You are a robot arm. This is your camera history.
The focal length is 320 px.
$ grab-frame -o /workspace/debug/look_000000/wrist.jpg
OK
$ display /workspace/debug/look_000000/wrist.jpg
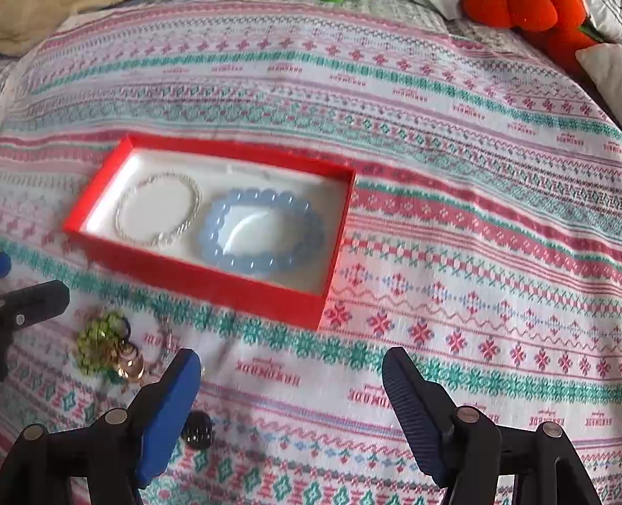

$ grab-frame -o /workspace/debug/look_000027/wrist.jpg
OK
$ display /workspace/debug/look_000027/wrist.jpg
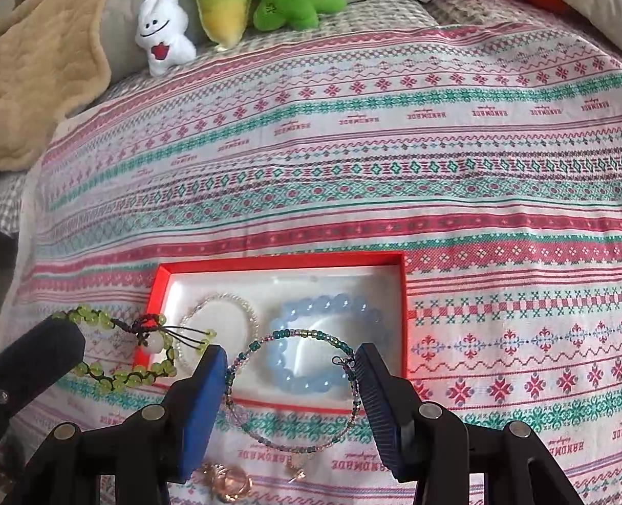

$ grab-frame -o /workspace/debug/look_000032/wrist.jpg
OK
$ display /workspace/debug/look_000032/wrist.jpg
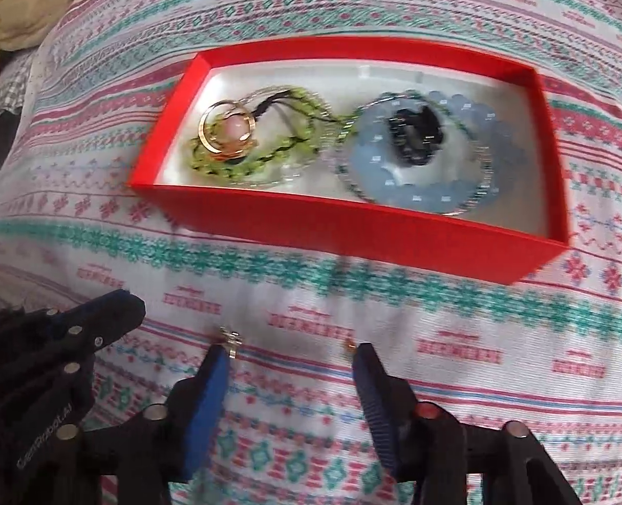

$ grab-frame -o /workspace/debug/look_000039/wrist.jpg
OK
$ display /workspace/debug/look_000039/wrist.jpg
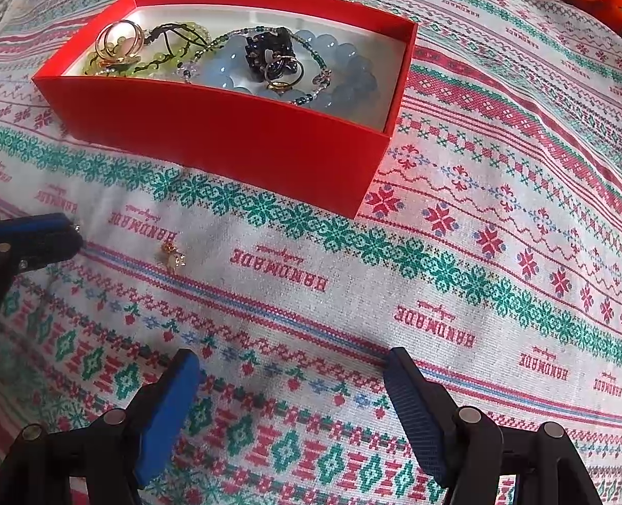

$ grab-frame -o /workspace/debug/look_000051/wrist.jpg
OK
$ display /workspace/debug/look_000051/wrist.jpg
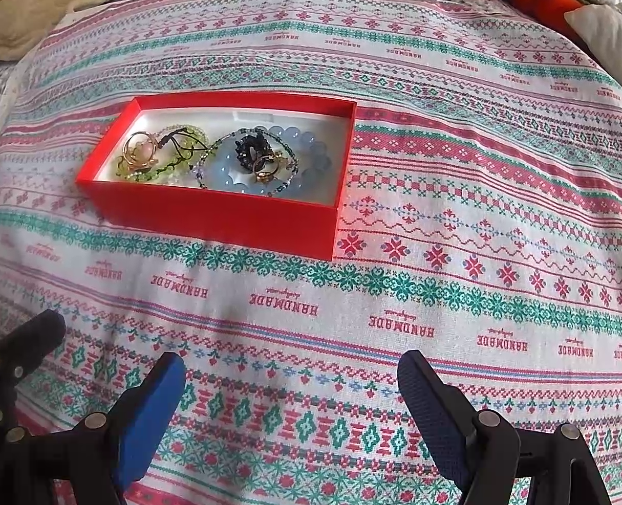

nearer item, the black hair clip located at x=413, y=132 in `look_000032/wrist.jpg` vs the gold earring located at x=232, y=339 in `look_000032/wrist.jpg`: The black hair clip
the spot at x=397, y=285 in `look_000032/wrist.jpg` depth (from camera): 5.8 in
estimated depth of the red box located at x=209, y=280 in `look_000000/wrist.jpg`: 7.2 in
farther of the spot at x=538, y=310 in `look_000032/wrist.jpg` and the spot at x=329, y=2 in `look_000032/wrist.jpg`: The spot at x=329, y=2 in `look_000032/wrist.jpg`
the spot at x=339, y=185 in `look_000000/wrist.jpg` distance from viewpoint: 8.4 in
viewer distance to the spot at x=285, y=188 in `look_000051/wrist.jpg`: 7.5 in
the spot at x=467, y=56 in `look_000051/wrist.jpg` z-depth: 12.1 in
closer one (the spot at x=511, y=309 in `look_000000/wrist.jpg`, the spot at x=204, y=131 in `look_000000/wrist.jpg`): The spot at x=511, y=309 in `look_000000/wrist.jpg`
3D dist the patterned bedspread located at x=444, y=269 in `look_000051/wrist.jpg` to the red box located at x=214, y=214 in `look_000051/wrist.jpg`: 6.2 in
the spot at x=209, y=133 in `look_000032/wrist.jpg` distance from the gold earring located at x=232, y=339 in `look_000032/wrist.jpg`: 4.3 in
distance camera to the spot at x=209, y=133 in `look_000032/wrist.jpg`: 5.9 in
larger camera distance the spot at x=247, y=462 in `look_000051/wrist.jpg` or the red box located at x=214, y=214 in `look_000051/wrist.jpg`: The red box located at x=214, y=214 in `look_000051/wrist.jpg`
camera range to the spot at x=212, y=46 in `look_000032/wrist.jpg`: 8.4 in
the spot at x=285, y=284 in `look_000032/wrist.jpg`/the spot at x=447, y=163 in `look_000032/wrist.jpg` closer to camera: The spot at x=447, y=163 in `look_000032/wrist.jpg`
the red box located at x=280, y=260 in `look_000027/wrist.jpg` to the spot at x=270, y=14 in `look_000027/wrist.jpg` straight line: 20.2 in
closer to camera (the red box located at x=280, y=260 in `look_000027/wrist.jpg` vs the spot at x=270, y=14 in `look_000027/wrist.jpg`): The red box located at x=280, y=260 in `look_000027/wrist.jpg`
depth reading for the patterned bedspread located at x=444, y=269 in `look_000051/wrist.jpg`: 8.0 in
